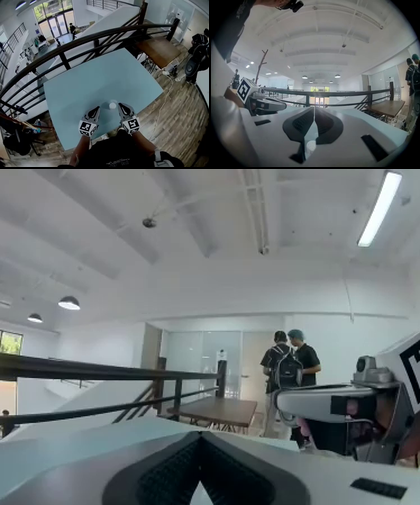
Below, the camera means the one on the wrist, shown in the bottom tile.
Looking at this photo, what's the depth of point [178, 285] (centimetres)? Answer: 360.5 centimetres
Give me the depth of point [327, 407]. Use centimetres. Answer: 13.9 centimetres
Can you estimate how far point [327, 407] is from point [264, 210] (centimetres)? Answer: 292.1 centimetres
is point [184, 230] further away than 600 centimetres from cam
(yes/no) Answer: no
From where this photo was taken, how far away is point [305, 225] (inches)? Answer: 95.1 inches
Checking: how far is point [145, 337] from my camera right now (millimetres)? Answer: 4317 millimetres
